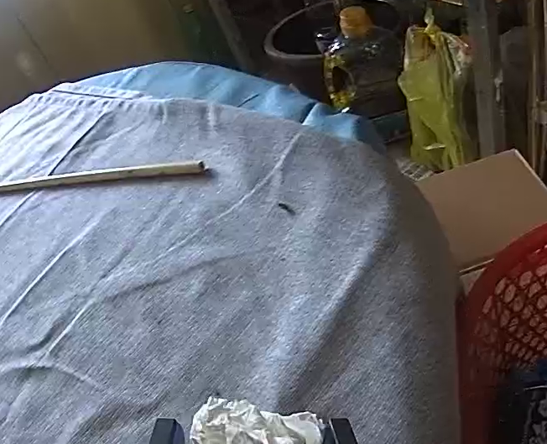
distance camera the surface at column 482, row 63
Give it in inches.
I'd estimate 20.9 in.
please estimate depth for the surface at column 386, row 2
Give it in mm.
Roughly 798 mm.
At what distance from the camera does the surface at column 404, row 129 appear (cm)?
Looks like 88.2 cm.
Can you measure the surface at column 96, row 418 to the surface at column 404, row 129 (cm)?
roughly 75.8 cm
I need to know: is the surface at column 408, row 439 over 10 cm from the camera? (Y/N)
Y.
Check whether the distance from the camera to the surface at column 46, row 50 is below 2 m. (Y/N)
Y.
